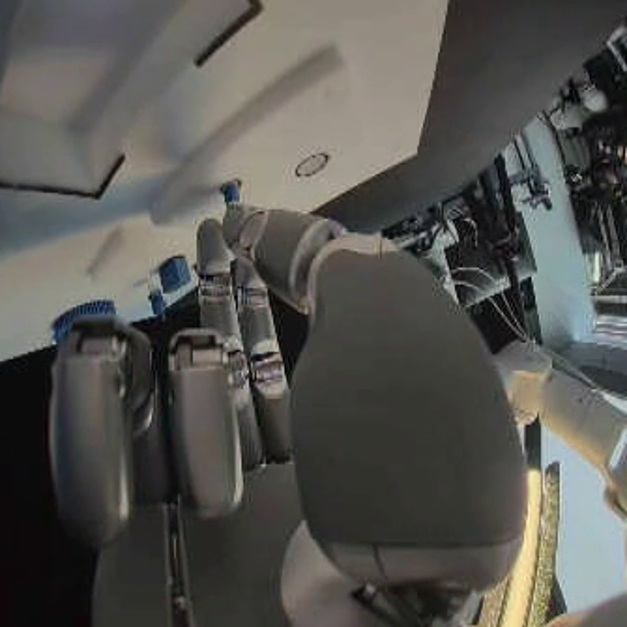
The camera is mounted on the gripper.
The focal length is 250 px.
How far is pixel (96, 233) from where the picture was taken? Round it. Approximately 10 centimeters.
What's the camera depth reading for pixel (107, 210)? Round it. Approximately 9 centimeters.
Check if pixel (448, 62) is closer to camera than pixel (330, 57). No.
Can you tell me which is farther away, pixel (367, 193) or pixel (414, 236)? Pixel (414, 236).
From this vantage point, how far off is pixel (204, 133)? Round it. Approximately 8 centimeters.
In three-dimensional space, how far apart are pixel (367, 193) and pixel (107, 210)? Round it. Approximately 25 centimeters.
